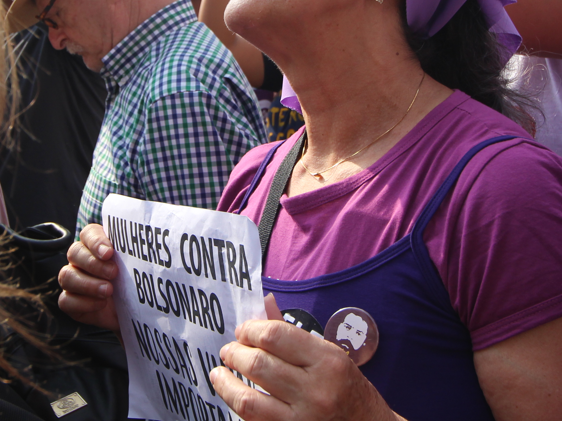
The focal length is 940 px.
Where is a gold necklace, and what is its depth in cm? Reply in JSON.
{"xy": [371, 143], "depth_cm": 96.4}
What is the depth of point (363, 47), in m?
1.005
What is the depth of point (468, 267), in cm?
79.8
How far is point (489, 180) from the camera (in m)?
0.812
